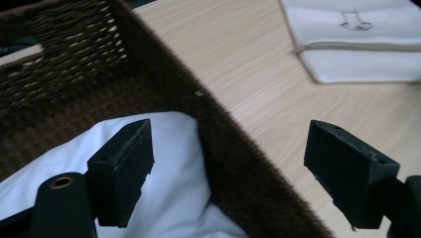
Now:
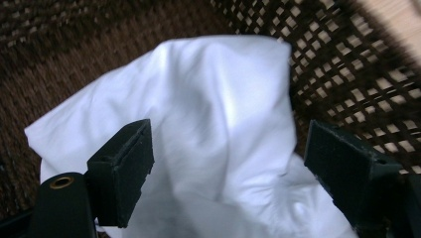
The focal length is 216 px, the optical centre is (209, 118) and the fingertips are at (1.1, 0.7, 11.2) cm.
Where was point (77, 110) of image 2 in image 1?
[17, 185]
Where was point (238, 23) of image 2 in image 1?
[170, 98]
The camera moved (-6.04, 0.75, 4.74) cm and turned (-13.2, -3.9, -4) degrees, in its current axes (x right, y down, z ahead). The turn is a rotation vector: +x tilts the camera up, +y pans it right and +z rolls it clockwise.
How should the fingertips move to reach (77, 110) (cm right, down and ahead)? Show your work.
In image 1: (17, 185)
Lens distortion: small
Without the rotation = (17, 185) rotated by (13.2, 3.9, 4) degrees = (46, 119)
Parallax in x = 46 - 77 = -31 px
Pixels from centre = 46 - 209 = -163 px
Depth = (focal length × move right - pixels from centre × move ahead) / parallax = (216 × (-6.04) - (-163) × 4.74) / (-31) = (-1304.64 - (-772.62)) / (-31) = -532.02 / (-31) = 17.2 cm
Right of the camera = (x - centre x) × depth / focal length = (77 - 209) × 17.2 / 216 = -10.5 cm
Down from the camera = (y - centre y) × depth / focal length = (110 - 118) × 17.2 / 216 = -0.6 cm
Offset = (right, down, depth) - fingertips = (-10.5, -0.6, 17.2) - (1.1, 0.7, 11.2) = (-11.6, -1.3, 6.0) cm
Between the fingers? no
